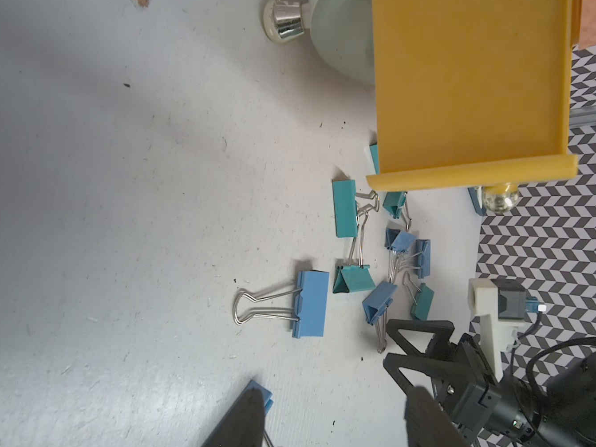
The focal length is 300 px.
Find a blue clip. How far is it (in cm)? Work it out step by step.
Pixel: (380, 298)
Opposite edges: (366, 315), (394, 284)
Size in the image = √((394 - 366)² + (315 - 284)²) = 42 px
True size ≈ 5.2 cm
Distance = focal length × true size / size in the image = 300 × 5.2 / 42 = 37.1 cm
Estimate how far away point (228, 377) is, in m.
0.206
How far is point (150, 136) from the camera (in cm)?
16.1
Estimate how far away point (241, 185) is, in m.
0.208
